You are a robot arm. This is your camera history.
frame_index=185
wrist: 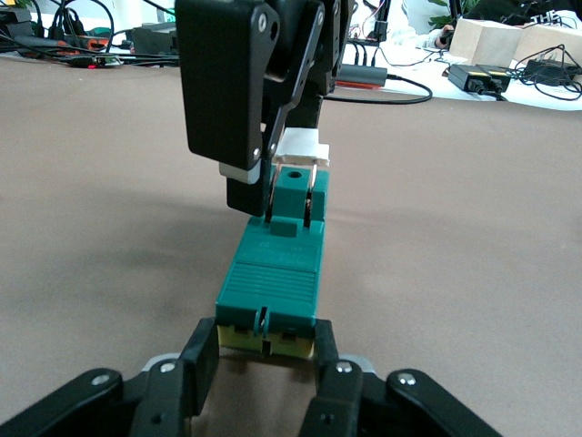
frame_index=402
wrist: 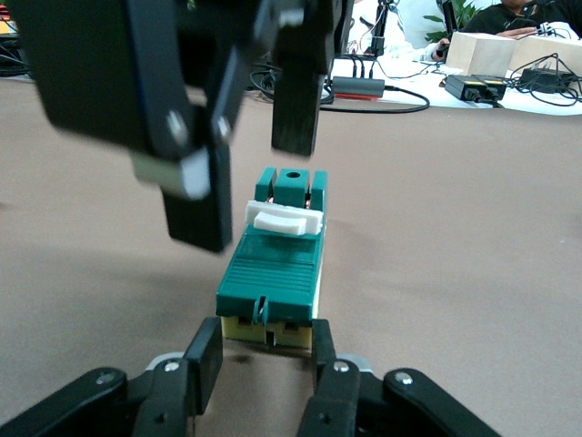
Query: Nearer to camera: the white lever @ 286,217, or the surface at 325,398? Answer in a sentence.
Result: From the camera's viewpoint, the closer of the white lever @ 286,217 and the surface at 325,398 is the surface at 325,398.
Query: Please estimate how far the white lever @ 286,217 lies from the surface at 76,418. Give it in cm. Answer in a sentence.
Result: The distance separating the white lever @ 286,217 and the surface at 76,418 is roughly 11.1 cm.
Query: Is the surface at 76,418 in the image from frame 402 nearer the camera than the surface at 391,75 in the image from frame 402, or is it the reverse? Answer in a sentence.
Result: Of the surface at 76,418 in the image from frame 402 and the surface at 391,75 in the image from frame 402, the one in front from the camera's view is the surface at 76,418 in the image from frame 402.
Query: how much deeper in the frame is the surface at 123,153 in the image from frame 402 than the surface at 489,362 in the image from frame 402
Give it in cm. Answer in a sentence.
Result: The distance from the camera to the surface at 123,153 in the image from frame 402 minus the distance to the surface at 489,362 in the image from frame 402 comes out to 20.2 cm.
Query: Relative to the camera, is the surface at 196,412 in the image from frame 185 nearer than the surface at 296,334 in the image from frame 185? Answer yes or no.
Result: Yes
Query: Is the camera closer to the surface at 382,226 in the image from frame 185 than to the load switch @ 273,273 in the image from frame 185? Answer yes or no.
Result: No
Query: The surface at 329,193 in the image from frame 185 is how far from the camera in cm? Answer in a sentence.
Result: From the lens, the surface at 329,193 in the image from frame 185 is about 28.9 cm away.
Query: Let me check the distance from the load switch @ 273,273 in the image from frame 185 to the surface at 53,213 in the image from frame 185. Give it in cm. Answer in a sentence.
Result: The surface at 53,213 in the image from frame 185 lies at a distance from the load switch @ 273,273 in the image from frame 185 of about 18.0 cm.
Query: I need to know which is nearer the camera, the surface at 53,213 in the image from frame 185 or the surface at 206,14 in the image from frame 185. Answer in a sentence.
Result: Of the surface at 53,213 in the image from frame 185 and the surface at 206,14 in the image from frame 185, the lower depth value goes to the surface at 206,14 in the image from frame 185.
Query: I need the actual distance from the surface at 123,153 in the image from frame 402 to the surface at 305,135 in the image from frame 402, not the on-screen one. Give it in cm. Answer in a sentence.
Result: Between the surface at 123,153 in the image from frame 402 and the surface at 305,135 in the image from frame 402, the distance is 25.2 cm.
